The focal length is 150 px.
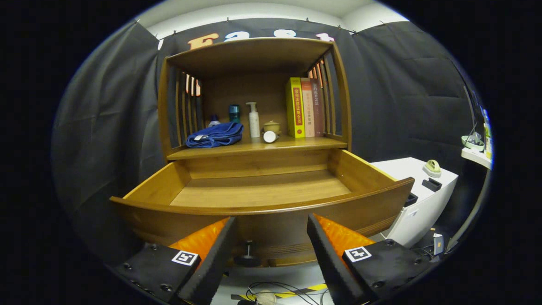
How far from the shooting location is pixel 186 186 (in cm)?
45.6

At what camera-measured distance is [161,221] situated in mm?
154

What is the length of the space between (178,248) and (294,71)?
86.3 cm

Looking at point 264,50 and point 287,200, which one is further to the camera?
point 264,50

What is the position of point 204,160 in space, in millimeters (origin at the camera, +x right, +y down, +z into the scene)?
(-227, 28, 487)

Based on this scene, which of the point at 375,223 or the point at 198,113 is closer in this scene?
the point at 375,223

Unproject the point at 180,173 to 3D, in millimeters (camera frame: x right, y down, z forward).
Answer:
(-304, 76, 443)

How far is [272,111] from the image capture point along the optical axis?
29.27 inches

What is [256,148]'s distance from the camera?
430mm

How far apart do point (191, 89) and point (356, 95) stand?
3.875 ft

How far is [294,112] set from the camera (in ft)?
1.890

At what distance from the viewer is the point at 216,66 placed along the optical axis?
533mm

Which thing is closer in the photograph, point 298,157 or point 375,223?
point 375,223

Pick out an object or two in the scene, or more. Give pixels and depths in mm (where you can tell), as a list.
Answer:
- dark teal cup [234, 112]: 693 mm
- folded blue cloth [215, 134]: 508 mm
- countertop [294, 146]: 415 mm
- white pump bottle [254, 120]: 705 mm
- white cabinet [420, 195]
- wooden drawer [262, 190]: 417 mm

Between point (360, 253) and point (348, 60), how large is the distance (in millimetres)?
1542

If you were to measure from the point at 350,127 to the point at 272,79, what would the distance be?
1.723ft

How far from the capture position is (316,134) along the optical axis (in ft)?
1.961

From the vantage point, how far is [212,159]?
486mm
